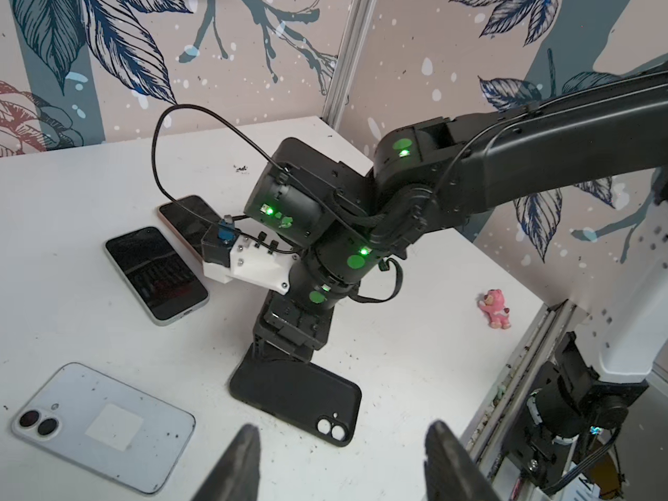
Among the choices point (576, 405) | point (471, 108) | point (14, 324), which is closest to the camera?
point (14, 324)

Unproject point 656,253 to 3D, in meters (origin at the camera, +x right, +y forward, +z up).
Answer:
(0.291, 0.314, -0.003)

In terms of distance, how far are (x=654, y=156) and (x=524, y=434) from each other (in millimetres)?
379

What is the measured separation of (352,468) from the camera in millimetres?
393

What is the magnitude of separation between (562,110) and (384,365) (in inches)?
14.18

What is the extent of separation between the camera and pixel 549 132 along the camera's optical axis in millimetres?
225

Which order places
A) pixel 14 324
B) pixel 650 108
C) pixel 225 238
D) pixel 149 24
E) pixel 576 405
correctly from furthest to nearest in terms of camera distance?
pixel 149 24 > pixel 576 405 > pixel 14 324 > pixel 225 238 > pixel 650 108

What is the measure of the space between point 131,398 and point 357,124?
2.609ft

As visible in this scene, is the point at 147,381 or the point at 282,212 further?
the point at 147,381

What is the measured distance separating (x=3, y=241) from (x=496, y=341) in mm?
708

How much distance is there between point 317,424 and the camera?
16.21 inches

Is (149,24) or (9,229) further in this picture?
(149,24)

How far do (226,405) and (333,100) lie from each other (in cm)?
79.4

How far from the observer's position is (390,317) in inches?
21.77

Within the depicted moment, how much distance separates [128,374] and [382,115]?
29.60 inches

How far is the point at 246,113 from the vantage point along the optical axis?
82.0 centimetres

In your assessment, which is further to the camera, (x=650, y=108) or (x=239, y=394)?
(x=239, y=394)

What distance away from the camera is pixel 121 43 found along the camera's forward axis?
572 millimetres

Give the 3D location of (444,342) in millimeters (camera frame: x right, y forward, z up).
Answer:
(171, 552, -133)

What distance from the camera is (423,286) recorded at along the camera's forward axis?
62.4 cm

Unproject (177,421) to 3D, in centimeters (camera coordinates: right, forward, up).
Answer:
(-15.9, 37.1, -16.2)

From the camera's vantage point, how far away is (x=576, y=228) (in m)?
0.668

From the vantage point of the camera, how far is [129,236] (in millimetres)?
496
